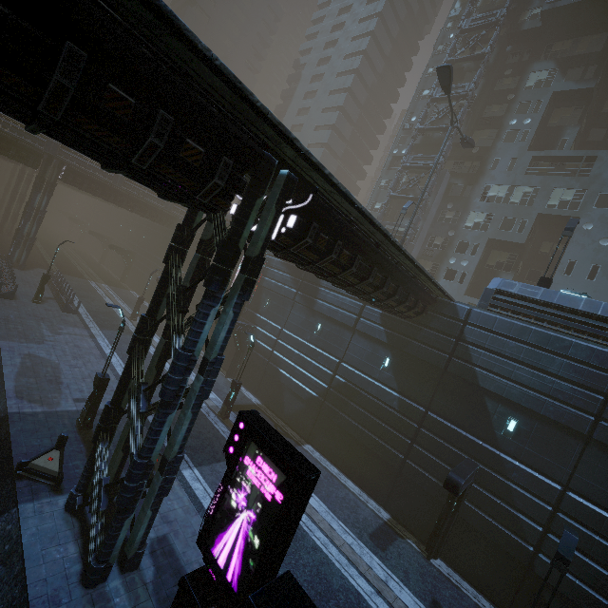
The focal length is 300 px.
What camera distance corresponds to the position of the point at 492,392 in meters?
14.7

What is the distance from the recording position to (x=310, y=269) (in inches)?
457

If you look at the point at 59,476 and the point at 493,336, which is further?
the point at 493,336

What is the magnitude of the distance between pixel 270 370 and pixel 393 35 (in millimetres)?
57353

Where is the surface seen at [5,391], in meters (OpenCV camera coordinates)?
(-13.35, 3.93, 13.59)

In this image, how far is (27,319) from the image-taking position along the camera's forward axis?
21.2 metres

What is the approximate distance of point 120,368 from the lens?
1991 cm

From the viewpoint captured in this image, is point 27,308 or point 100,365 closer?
point 100,365

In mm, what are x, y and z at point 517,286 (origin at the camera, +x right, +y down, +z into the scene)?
(11066, -912, 15773)

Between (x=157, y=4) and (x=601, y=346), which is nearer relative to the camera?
(x=157, y=4)

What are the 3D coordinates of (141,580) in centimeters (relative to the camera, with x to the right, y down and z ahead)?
(-458, 779, 855)

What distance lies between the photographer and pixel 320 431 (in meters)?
20.1

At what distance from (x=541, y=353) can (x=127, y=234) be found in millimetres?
55695

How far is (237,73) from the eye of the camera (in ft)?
210

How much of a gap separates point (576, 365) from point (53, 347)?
28.0 meters

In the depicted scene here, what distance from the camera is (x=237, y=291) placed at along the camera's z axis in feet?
26.8

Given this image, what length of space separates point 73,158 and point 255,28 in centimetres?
5564

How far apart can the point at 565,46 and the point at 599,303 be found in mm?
31591

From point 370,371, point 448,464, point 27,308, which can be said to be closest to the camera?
point 448,464

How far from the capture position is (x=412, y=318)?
56.0 ft

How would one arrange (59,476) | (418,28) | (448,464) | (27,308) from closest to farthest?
1. (59,476)
2. (448,464)
3. (27,308)
4. (418,28)

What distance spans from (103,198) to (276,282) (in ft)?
80.4

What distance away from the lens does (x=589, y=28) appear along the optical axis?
2822 cm
